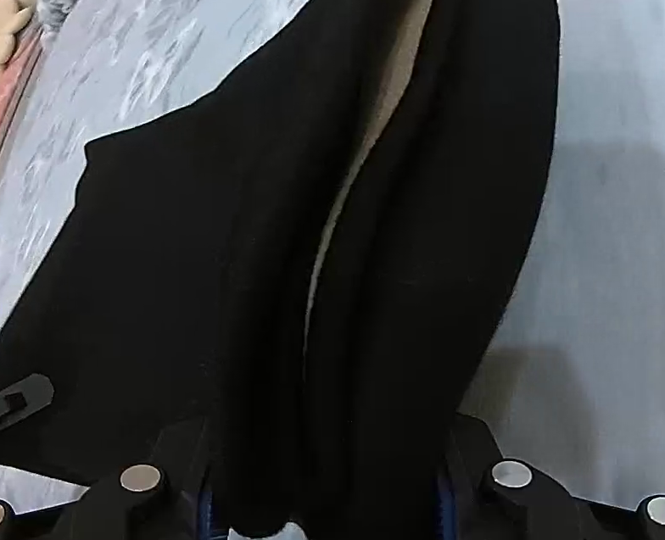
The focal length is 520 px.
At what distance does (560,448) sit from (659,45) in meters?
0.14

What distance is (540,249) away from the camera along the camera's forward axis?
0.16 m

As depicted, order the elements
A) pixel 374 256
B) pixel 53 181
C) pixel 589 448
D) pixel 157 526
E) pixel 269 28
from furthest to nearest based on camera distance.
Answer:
pixel 53 181 → pixel 269 28 → pixel 589 448 → pixel 374 256 → pixel 157 526

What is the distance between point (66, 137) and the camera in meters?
0.61

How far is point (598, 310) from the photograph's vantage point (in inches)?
5.49

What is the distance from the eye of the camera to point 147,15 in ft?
1.82

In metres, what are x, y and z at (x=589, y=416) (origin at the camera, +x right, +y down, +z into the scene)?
(0.072, 0.042, 0.132)

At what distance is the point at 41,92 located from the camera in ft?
2.99

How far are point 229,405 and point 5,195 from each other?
925mm

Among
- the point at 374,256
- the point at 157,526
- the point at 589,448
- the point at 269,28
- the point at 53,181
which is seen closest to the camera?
the point at 157,526

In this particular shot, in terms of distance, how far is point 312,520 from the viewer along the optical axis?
0.305ft

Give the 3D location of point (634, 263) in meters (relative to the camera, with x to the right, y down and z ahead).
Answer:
(0.088, -0.001, 0.136)

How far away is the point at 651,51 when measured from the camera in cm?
14.6

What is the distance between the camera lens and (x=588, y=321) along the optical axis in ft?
0.46

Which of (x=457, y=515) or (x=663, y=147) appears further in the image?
(x=663, y=147)

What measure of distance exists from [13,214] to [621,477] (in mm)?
818

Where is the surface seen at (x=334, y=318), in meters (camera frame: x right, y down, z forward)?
(0.000, 0.008, 0.091)

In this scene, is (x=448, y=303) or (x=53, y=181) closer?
(x=448, y=303)

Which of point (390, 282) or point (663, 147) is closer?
point (390, 282)

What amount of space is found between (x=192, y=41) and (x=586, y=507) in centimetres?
44.1

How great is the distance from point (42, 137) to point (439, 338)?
0.82 meters

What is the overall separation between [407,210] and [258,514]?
0.209 feet

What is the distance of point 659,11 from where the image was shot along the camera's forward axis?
5.72 inches
